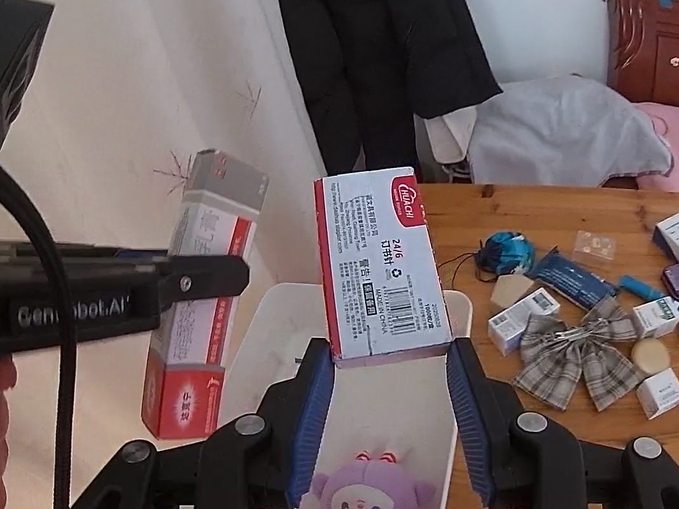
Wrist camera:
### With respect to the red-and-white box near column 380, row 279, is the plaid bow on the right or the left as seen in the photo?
right

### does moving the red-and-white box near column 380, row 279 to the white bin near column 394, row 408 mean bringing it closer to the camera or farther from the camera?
farther

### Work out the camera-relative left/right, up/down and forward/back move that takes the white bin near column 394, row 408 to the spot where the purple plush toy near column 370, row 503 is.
21 mm to the left, 41 mm down, 110 mm back

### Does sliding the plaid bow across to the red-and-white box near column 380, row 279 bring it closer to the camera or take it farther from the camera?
closer

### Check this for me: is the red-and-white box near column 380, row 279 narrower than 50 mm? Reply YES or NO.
YES

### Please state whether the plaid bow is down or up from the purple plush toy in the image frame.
up

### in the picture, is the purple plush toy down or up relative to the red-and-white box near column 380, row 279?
down

